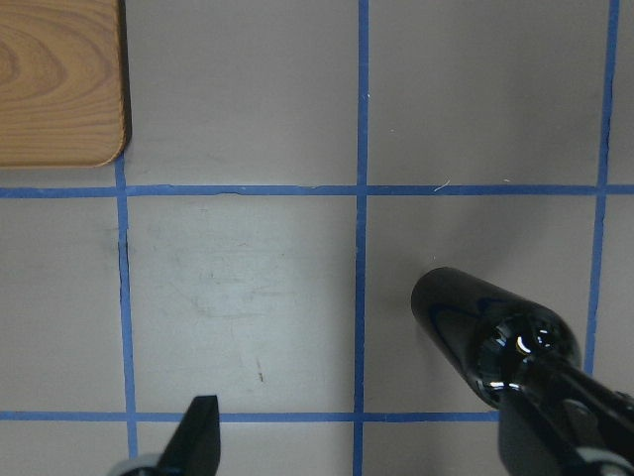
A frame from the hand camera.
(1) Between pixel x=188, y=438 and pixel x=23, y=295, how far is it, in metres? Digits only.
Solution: 0.448
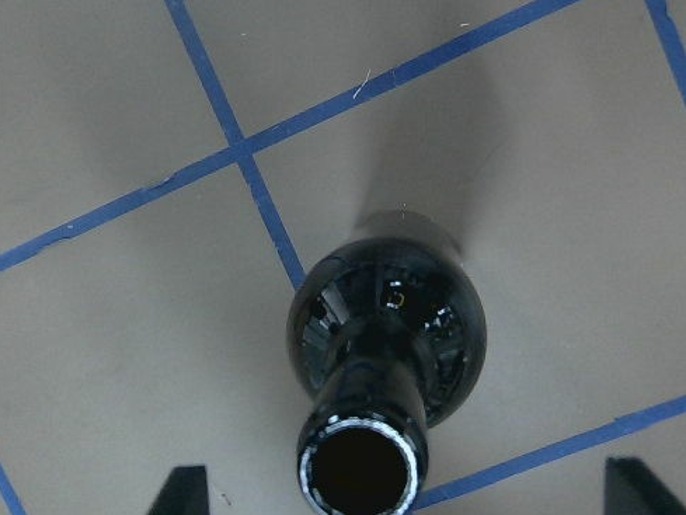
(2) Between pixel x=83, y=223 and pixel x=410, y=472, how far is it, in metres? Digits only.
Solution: 0.319
